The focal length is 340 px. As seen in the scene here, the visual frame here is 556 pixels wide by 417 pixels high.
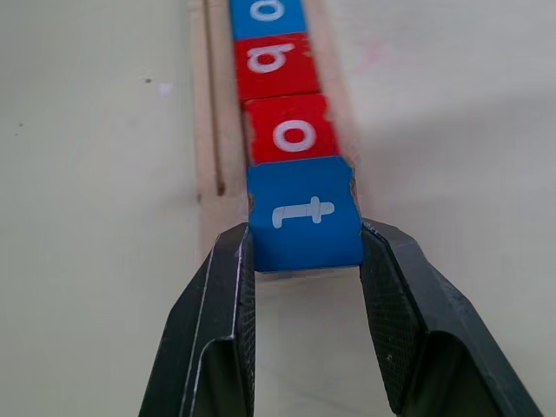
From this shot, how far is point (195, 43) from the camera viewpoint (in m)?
0.15

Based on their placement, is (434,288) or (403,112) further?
(403,112)

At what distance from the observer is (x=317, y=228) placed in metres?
0.09

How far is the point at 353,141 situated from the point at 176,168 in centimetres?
7.0

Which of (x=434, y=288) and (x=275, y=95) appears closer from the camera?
(x=434, y=288)

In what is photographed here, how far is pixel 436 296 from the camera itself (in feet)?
0.21

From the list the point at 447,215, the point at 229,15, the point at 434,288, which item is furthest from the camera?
the point at 229,15

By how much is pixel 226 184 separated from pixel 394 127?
0.07 meters

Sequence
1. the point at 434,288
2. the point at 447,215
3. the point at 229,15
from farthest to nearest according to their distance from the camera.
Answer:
1. the point at 229,15
2. the point at 447,215
3. the point at 434,288

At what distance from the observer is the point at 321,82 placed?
0.14 metres

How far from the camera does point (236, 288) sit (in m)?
0.07

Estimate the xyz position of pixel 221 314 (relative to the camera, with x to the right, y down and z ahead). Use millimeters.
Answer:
(-9, 19, 62)

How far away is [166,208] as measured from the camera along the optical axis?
0.422 feet

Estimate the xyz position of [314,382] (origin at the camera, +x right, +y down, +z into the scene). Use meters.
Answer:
(0.011, 0.046, 0.090)

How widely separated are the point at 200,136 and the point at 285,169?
5.1 centimetres

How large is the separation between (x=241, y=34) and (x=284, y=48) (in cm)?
2.0

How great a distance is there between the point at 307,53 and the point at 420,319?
11.8cm

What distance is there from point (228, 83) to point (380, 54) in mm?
69

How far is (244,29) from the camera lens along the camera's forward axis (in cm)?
14.7

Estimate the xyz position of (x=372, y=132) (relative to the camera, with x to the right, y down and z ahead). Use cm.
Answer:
(3.9, -3.0, 13.5)

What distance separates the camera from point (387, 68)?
0.15 m

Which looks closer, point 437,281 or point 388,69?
point 437,281

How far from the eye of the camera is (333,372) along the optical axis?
0.09 metres
